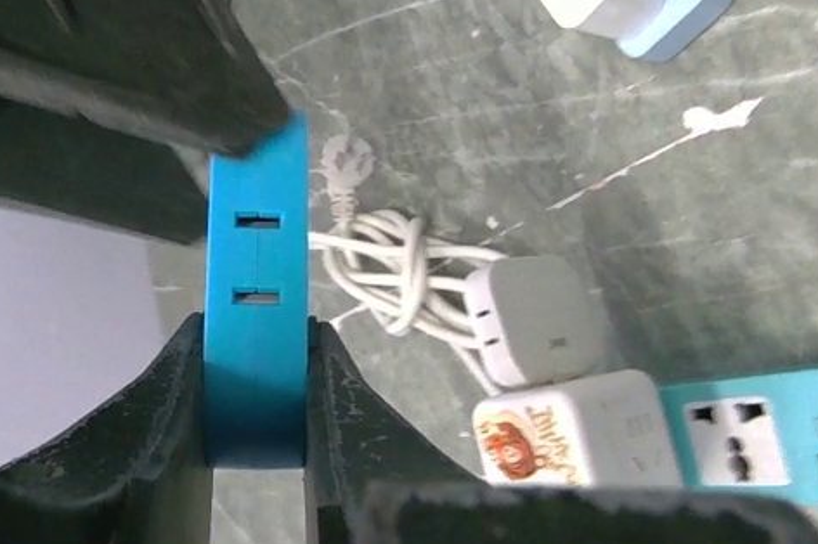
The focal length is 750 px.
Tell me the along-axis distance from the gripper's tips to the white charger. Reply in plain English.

In the gripper's forward direction, the gap from the tips to the white charger measures 104 millimetres.

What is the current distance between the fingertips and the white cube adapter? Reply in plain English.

Straight-line range from the fingertips to the white cube adapter: 184 millimetres.

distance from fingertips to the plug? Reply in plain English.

The distance separating the plug from the fingertips is 32 millimetres.

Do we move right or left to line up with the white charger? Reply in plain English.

The white charger is positioned to the gripper's right.

